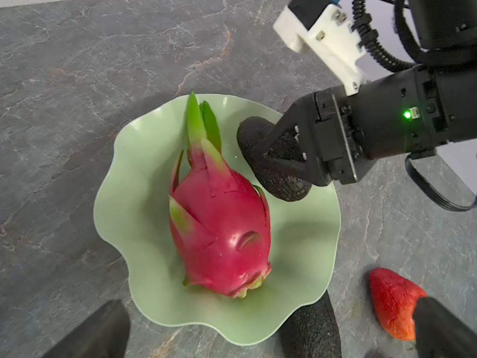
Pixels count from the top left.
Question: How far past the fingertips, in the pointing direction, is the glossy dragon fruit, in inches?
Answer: 4.9 inches forward.

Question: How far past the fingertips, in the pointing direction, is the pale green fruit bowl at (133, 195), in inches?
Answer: 5.9 inches forward.

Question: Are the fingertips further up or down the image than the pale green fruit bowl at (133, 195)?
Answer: The fingertips are further down in the image.

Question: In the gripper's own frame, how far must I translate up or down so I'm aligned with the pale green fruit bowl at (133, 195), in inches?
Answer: Shift 2.2 inches down.

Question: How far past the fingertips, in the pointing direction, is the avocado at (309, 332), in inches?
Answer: 3.8 inches forward.

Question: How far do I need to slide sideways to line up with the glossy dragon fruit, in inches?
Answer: For the glossy dragon fruit: 1.3 inches left.

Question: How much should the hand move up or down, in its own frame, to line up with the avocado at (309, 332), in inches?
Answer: 6.1 inches down in the wrist view.

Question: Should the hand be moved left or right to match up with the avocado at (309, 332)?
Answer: It's right for the avocado at (309, 332).

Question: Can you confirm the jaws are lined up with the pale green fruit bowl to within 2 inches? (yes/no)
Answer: no

